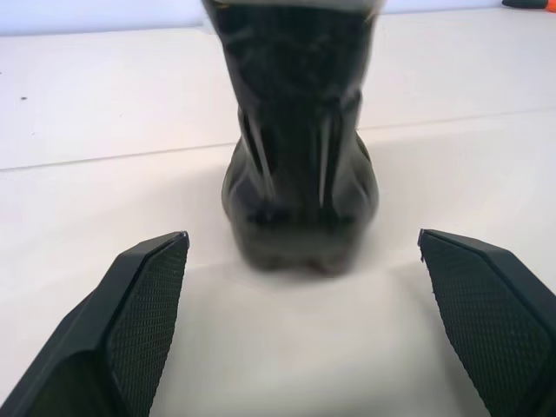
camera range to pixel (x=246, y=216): 10 cm
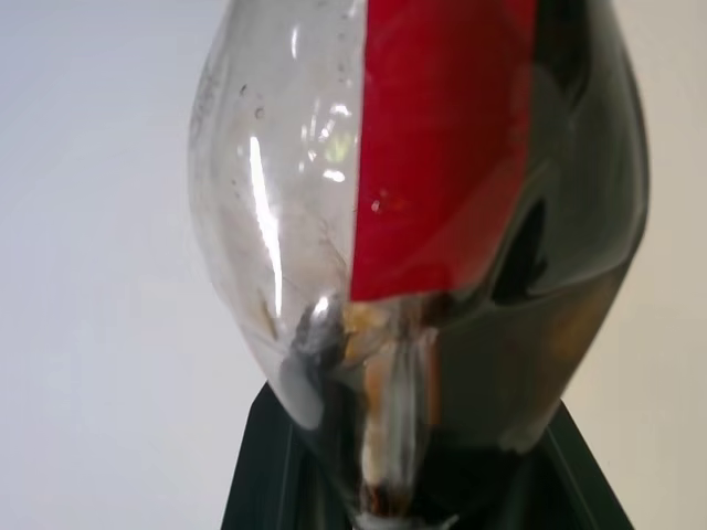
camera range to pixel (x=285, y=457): 6 cm
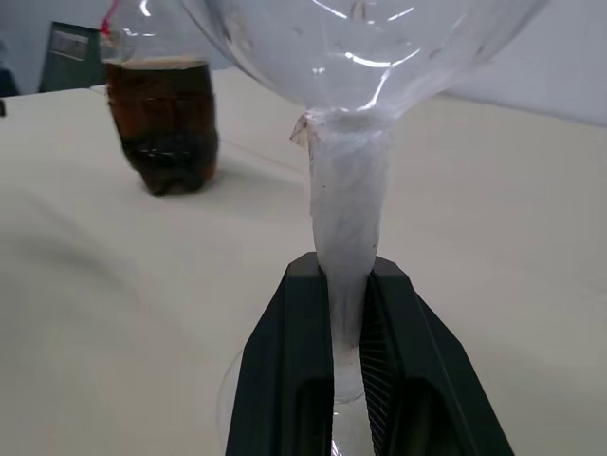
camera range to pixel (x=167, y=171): 26 cm
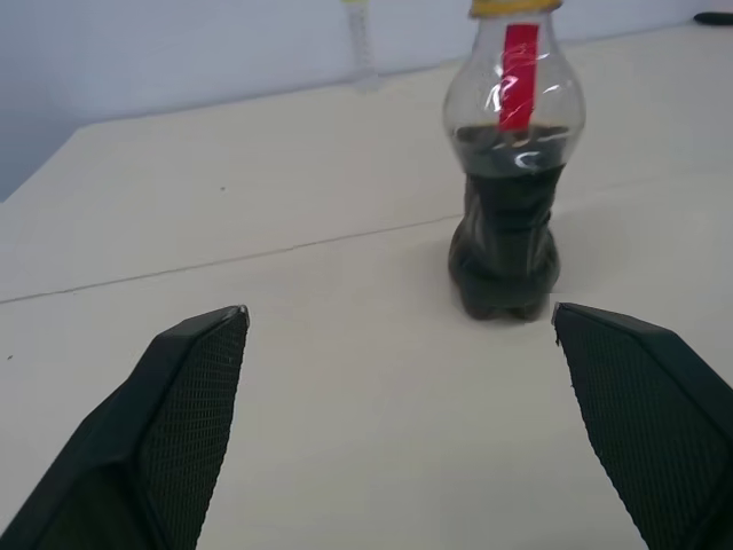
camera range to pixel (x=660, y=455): 7 cm
